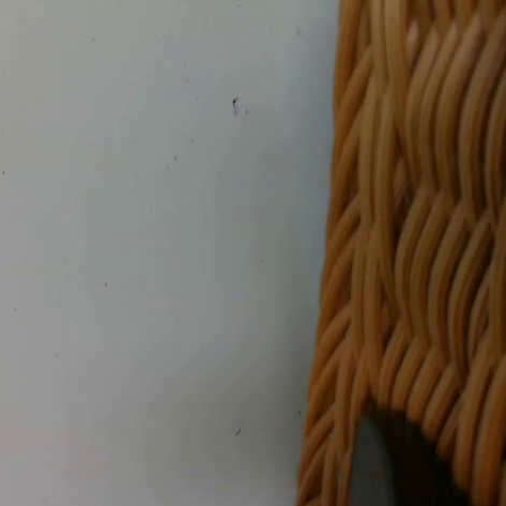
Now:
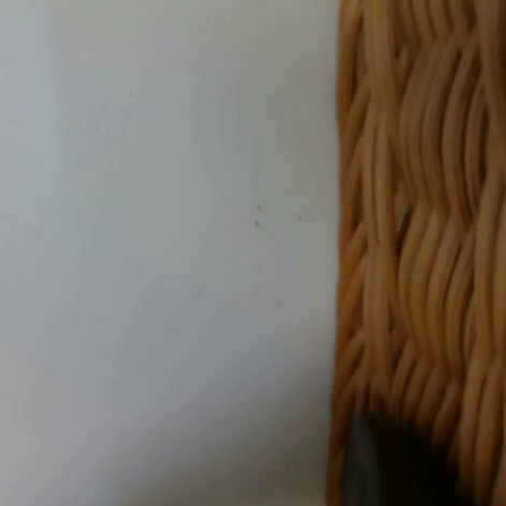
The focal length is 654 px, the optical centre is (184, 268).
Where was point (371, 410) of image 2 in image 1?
on the gripper
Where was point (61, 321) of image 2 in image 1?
out of view
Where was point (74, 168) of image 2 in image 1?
out of view
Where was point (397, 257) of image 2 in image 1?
moved
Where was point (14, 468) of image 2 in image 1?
out of view
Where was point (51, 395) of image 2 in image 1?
out of view
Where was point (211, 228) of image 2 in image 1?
out of view
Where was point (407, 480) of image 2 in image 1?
on the gripper
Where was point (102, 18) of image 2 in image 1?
out of view
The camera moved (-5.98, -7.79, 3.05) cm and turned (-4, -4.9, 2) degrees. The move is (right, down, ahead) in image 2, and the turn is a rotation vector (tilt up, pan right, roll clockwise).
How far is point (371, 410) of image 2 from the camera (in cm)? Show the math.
Same point in image 1: it moves with the camera, so can't triangulate
Depth by eye ≈ 11.5 cm
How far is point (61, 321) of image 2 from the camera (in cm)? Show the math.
Same point in image 1: out of view, so can't triangulate
Depth by eye ≈ 11.5 cm
